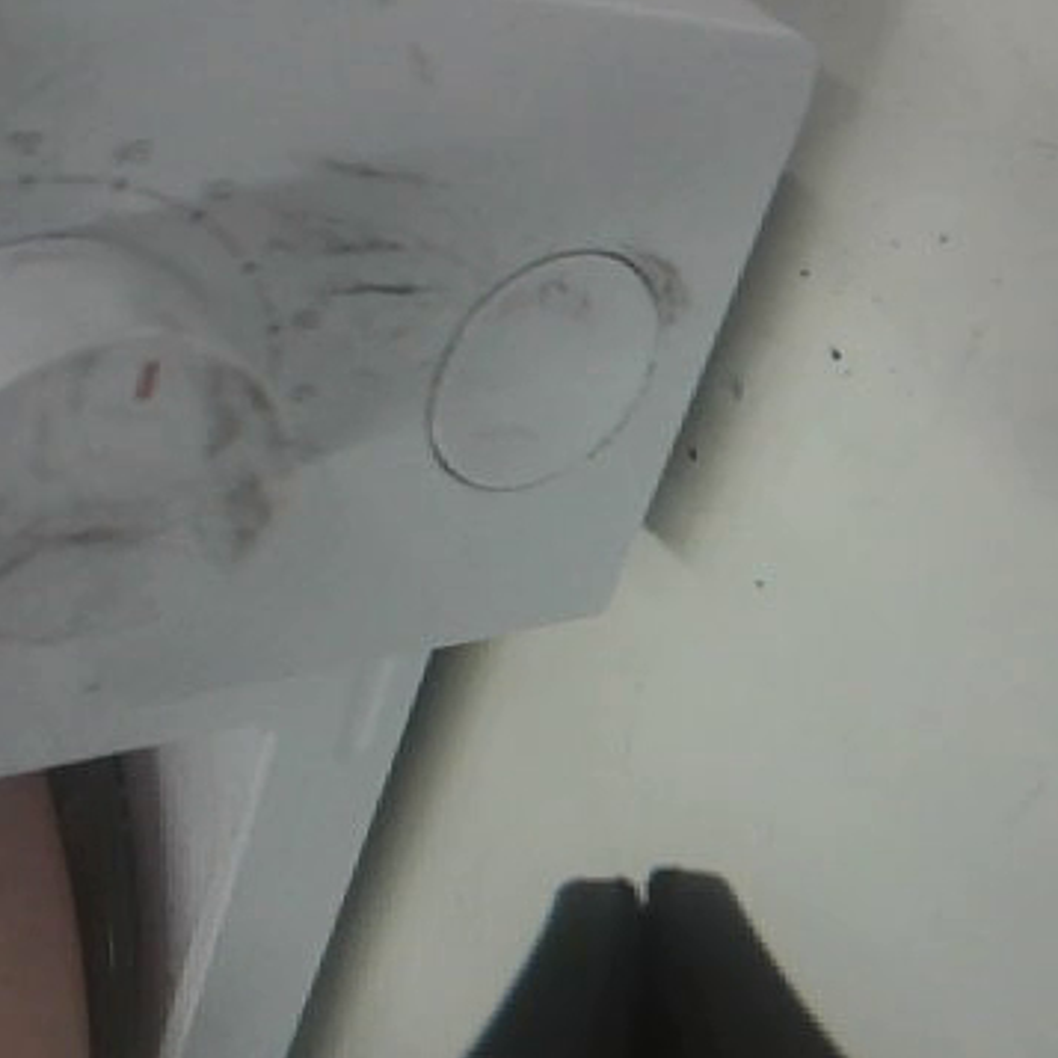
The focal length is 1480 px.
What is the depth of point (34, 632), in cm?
14.4
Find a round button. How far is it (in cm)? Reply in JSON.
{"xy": [552, 360], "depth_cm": 18.9}
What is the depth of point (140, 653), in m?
0.178
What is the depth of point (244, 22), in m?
0.136
